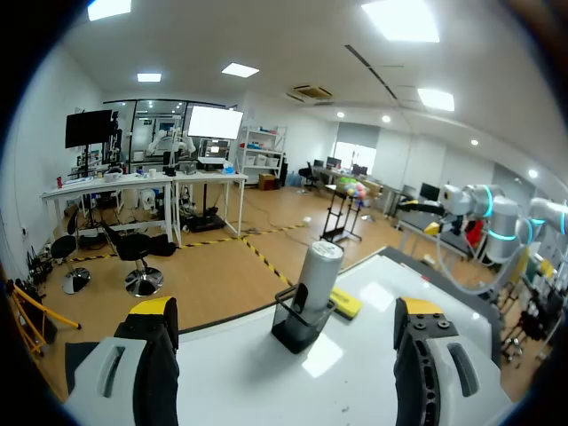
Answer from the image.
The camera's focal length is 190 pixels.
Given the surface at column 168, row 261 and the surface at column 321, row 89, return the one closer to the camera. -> the surface at column 168, row 261
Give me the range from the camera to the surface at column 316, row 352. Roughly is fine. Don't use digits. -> one foot
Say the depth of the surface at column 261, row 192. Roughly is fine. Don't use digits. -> fourteen feet
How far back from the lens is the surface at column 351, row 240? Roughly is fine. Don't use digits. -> nine feet
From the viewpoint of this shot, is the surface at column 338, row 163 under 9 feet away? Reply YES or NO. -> NO
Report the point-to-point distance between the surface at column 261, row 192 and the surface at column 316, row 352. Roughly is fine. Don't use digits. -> fourteen feet
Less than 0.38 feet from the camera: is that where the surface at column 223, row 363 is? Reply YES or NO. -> NO
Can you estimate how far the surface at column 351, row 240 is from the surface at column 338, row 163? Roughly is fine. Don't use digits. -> eleven feet
